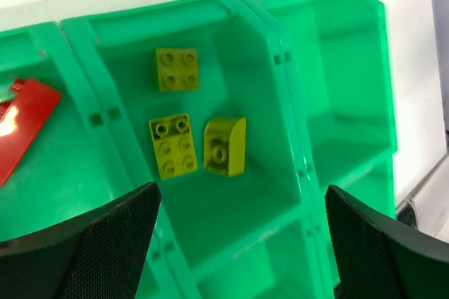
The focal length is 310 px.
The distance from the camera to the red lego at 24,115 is 0.177 m.
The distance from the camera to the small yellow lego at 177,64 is 0.233 m.
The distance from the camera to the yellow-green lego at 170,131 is 0.244 m.
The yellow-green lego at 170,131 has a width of 0.030 m.
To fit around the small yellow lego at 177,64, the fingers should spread 0.031 m.
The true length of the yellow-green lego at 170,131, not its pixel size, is 0.047 m.
